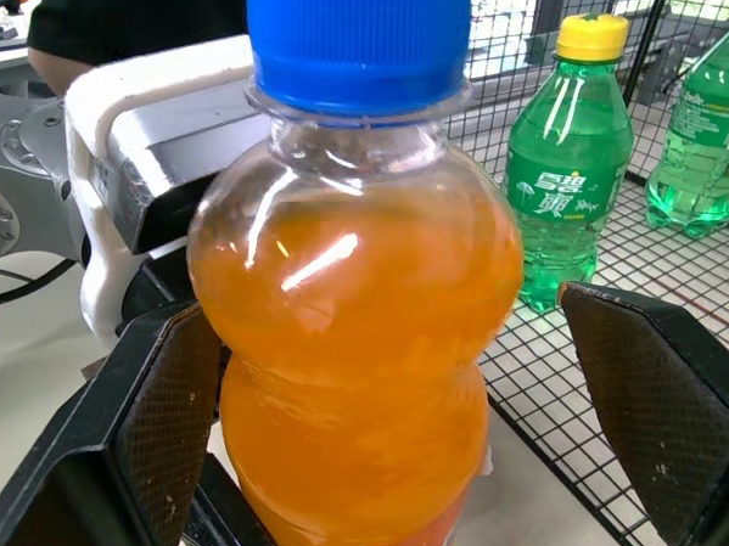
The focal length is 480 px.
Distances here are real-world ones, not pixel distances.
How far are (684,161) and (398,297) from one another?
0.363m

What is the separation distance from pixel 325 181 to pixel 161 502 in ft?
0.163

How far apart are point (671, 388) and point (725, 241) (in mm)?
371

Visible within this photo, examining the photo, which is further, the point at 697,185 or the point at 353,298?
the point at 697,185

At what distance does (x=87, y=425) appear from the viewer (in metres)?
0.057

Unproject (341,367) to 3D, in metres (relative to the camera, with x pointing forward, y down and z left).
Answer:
(0.069, 0.014, 0.003)

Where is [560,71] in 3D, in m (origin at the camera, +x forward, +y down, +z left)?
(0.239, -0.100, -0.097)

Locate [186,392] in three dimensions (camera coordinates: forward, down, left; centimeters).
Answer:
(7.4, 1.9, 2.8)

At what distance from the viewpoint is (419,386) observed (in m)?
0.076

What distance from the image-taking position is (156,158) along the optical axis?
0.289 feet

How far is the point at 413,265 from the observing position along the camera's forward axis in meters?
0.066

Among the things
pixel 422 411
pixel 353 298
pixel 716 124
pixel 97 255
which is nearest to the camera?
pixel 353 298

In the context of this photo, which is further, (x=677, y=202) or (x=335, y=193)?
(x=677, y=202)

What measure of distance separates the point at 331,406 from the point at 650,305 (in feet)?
0.177

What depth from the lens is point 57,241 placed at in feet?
0.600

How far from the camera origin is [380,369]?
2.74 inches

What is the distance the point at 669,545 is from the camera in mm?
69

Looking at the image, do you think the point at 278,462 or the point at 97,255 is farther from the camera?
the point at 97,255

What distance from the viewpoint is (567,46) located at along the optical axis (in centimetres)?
22.6

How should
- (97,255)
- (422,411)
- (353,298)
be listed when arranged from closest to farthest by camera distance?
(353,298), (422,411), (97,255)

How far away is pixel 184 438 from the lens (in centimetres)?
7.2

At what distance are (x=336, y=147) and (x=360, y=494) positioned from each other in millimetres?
66

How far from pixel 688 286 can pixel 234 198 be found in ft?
1.128
